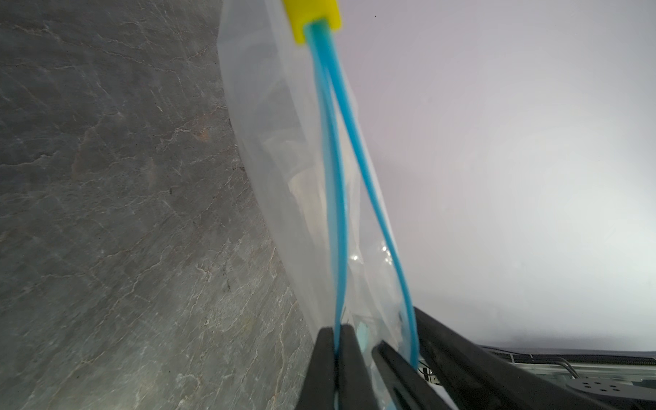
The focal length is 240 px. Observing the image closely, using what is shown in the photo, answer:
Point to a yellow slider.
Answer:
[312, 7]

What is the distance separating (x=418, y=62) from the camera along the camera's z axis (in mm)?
510

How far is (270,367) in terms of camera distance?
0.318 m

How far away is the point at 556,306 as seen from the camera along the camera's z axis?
1.988ft

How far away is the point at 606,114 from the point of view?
45.8cm

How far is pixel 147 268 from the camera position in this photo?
0.204 meters

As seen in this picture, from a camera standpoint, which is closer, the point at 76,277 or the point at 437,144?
the point at 76,277

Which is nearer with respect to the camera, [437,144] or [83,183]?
[83,183]

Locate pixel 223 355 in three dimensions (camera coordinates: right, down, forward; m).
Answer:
(-0.108, 0.146, 0.257)

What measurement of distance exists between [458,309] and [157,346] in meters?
0.712

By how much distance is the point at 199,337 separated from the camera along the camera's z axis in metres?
0.236

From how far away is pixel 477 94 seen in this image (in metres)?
0.501

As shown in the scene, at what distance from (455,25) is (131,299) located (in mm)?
633

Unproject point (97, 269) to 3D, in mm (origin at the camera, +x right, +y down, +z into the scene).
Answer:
(-163, 42, 174)

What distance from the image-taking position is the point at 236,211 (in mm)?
307

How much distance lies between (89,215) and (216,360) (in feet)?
0.553

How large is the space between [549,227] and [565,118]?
0.731 ft

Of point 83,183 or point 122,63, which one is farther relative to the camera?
point 122,63
